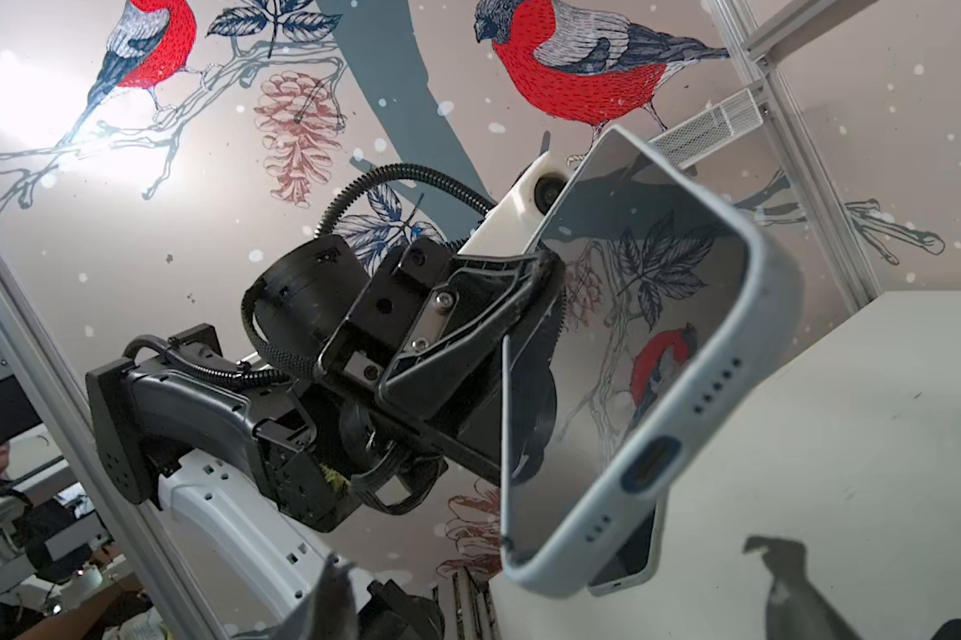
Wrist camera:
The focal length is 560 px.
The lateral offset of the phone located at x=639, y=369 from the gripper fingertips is 1.6 centimetres right.
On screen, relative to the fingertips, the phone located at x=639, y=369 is higher.
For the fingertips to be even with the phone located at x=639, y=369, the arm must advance 2.3 centimetres.
